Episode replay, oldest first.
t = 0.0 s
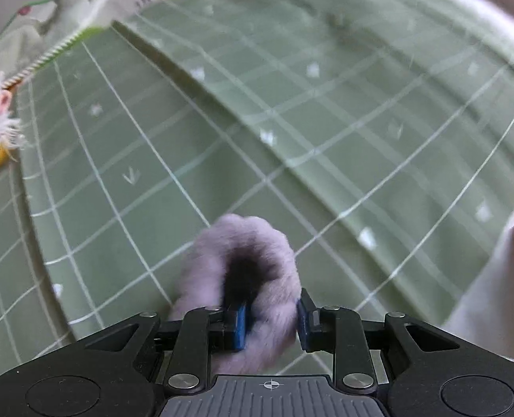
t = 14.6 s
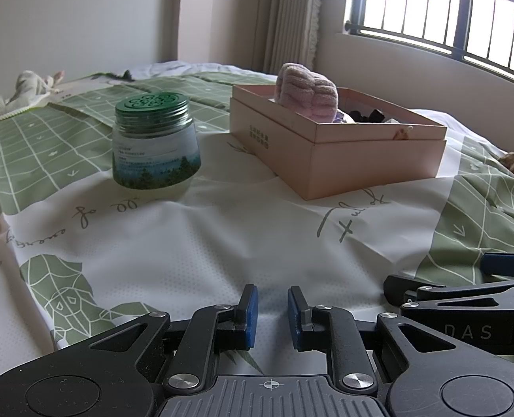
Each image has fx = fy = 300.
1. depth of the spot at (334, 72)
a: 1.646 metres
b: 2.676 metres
a
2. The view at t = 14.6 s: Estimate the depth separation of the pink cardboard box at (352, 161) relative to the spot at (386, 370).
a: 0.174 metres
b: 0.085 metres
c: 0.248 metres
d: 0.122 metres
a
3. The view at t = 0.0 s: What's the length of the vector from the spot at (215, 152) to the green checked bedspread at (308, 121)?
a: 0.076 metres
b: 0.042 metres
a
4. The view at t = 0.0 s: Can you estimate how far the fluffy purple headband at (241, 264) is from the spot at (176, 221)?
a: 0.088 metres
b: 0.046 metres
a
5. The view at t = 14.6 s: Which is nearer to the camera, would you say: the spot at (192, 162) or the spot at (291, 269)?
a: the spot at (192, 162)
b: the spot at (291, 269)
b
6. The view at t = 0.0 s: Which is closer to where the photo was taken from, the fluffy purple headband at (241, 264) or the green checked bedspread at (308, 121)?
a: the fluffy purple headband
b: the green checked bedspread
a
